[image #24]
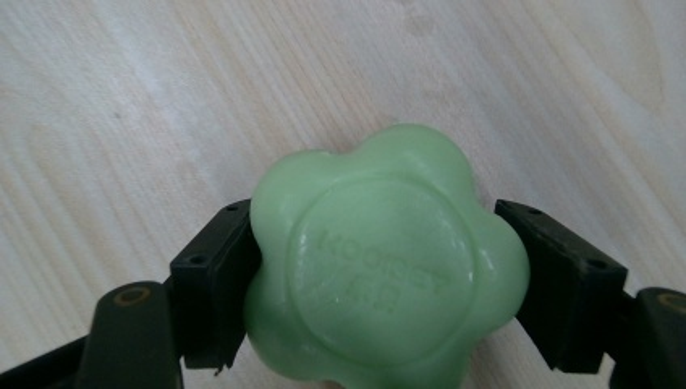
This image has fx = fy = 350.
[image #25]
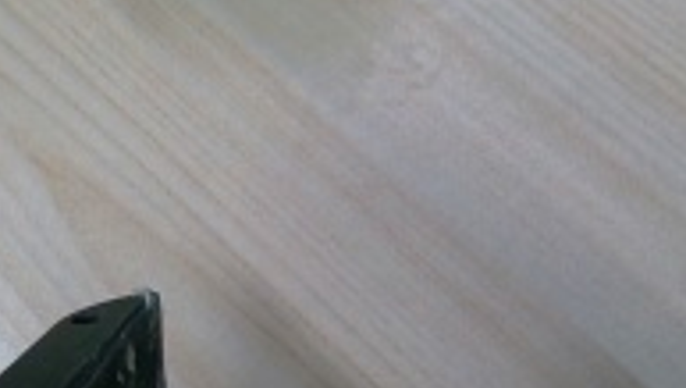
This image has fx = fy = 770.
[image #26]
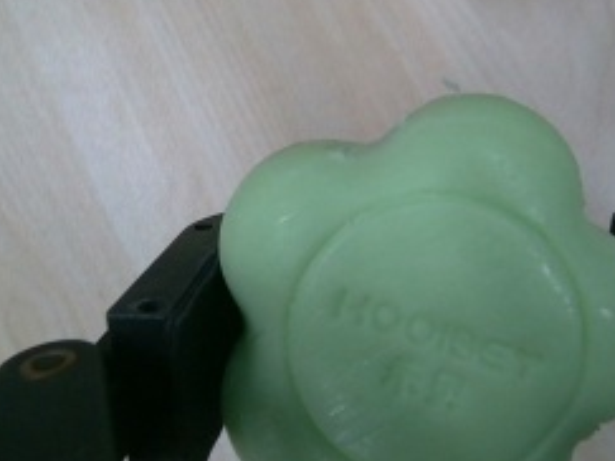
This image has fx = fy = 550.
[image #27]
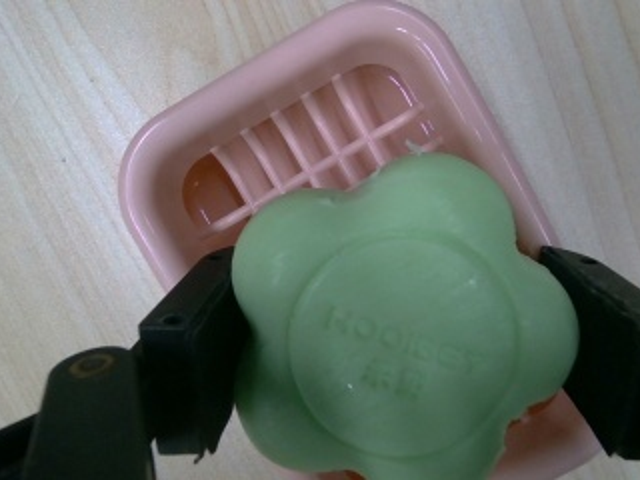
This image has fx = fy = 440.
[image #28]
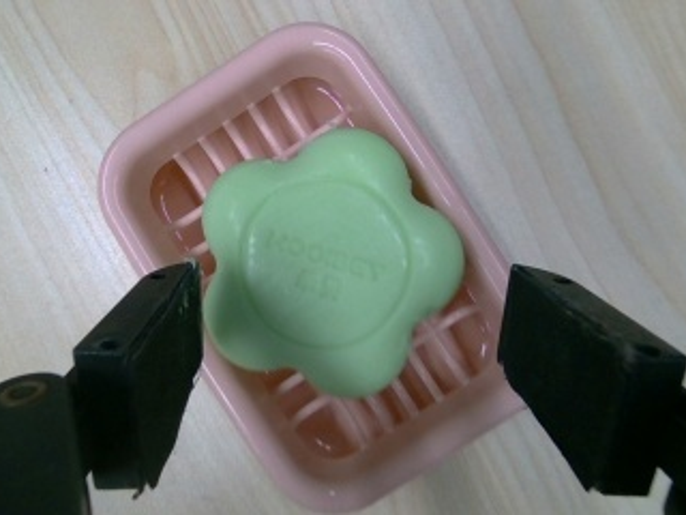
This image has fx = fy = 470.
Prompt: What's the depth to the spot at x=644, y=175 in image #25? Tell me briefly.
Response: Depth: 12.7cm.

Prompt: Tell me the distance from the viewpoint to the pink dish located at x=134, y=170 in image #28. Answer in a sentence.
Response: The depth is 12.2cm.

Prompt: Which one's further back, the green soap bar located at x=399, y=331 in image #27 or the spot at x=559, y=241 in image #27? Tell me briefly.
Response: Looks like the spot at x=559, y=241 in image #27.

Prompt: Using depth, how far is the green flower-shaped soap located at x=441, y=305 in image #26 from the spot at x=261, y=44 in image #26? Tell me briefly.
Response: About 11.0cm.

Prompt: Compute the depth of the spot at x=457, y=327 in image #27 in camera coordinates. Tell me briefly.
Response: About 6.4cm.

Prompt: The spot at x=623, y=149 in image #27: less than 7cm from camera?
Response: No.

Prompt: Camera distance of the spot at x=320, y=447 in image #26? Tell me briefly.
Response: 7.3cm from the camera.

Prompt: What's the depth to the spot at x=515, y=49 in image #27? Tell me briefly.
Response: Around 12.0cm.

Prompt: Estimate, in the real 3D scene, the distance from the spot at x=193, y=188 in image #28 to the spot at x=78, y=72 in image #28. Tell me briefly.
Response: Around 6.0cm.

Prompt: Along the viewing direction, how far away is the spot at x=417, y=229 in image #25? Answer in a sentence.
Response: It's about 12.8cm away.

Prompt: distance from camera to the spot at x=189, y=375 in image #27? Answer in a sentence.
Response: It's 6.7cm away.

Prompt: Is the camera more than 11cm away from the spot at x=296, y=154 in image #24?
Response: No.

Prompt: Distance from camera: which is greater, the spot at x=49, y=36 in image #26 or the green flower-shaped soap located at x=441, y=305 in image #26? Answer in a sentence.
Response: That would be the spot at x=49, y=36 in image #26.

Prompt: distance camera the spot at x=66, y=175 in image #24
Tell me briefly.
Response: Estimated at 10.4cm.

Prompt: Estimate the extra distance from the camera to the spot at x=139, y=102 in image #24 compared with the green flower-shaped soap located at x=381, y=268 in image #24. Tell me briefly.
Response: 3.8cm, approximately.

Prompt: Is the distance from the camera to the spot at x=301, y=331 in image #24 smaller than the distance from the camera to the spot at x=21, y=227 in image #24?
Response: Yes.

